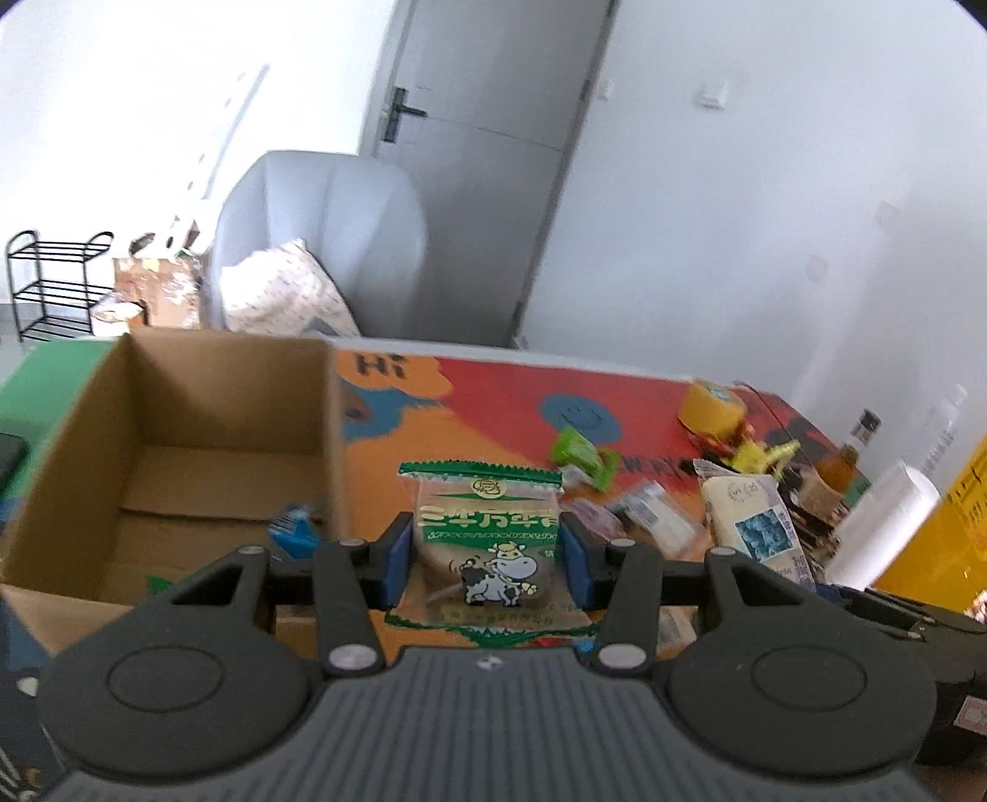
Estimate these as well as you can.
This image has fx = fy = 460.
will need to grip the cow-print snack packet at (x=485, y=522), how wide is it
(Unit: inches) 1.7 inches
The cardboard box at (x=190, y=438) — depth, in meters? 0.287 meters
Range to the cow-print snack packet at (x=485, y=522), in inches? 5.3 inches
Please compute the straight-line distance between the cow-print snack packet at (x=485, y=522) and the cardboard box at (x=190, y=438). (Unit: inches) 10.5 inches
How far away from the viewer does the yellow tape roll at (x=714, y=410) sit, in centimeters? 50.4 centimeters
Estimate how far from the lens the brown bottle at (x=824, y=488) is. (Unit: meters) 0.411 meters
